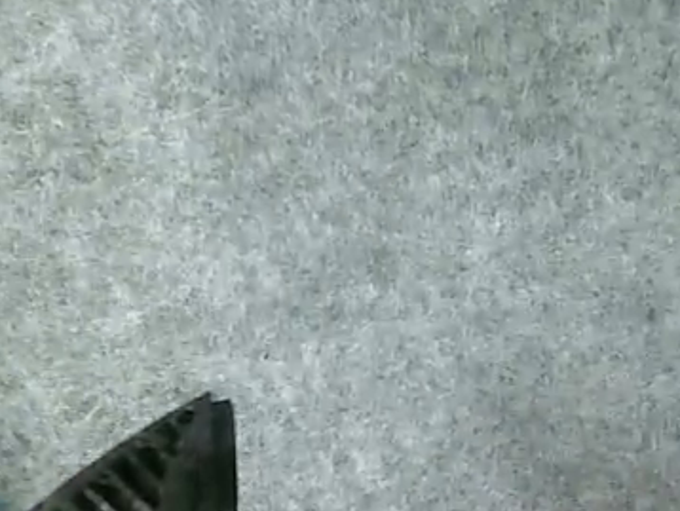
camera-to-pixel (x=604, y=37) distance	0.18 m.
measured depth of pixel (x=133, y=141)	0.18 m.
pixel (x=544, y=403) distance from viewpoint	0.19 m.
